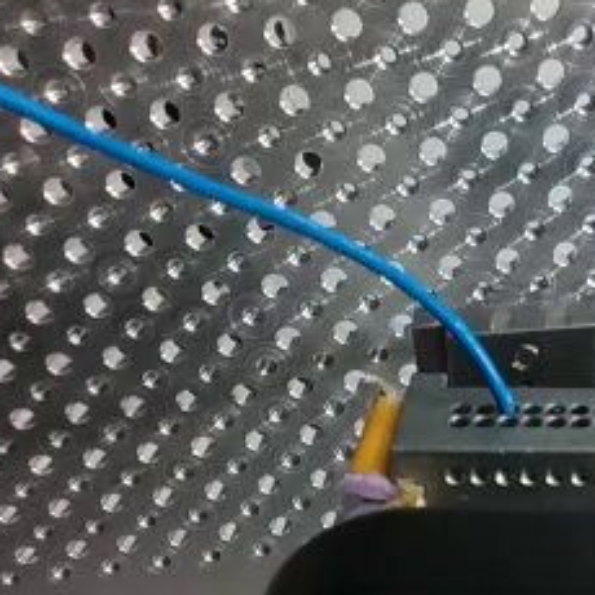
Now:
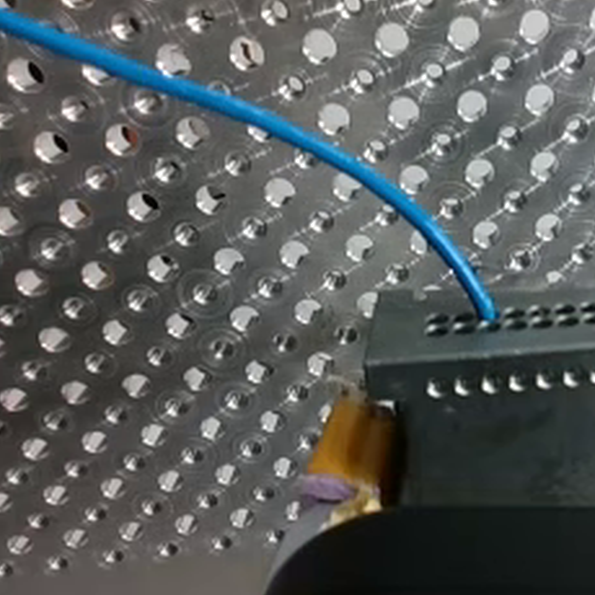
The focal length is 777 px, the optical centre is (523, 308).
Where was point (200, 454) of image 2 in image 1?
[244, 464]
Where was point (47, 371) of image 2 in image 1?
[109, 386]
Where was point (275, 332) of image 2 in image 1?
[315, 350]
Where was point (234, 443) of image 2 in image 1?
[275, 455]
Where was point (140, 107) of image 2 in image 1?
[200, 148]
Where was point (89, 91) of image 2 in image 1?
[154, 134]
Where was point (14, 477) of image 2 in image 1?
[75, 485]
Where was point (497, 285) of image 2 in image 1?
[520, 306]
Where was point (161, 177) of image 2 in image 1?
[216, 210]
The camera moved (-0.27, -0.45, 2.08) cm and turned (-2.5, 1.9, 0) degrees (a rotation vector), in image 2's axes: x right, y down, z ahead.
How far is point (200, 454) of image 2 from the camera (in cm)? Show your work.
Same point in image 1: (244, 464)
Lens distortion: small
With the camera's turn undone = (244, 464) rotated by (2.5, -1.9, 0) degrees = (217, 431)
Disparity in y = 431 - 454 = -23 px
Pixels from centre = 431 - 308 = 123 px
Depth = (focal length × move down - pixels from centre × move ahead) / disparity = (777 × (-0.45) - 123 × 2.08) / (-23) = (-349.65 - 255.84) / (-23) = -605.49 / (-23) = 26.3 cm
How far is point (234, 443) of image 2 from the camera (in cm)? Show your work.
Same point in image 1: (275, 455)
Lens distortion: small
With the camera's turn undone = (275, 455) rotated by (2.5, -1.9, 0) degrees = (248, 422)
Disparity in y = 422 - 443 = -21 px
Pixels from centre = 422 - 308 = 114 px
Depth = (focal length × move down - pixels from centre × move ahead) / disparity = (777 × (-0.45) - 114 × 2.08) / (-21) = (-349.65 - 237.12) / (-21) = -586.77 / (-21) = 27.9 cm
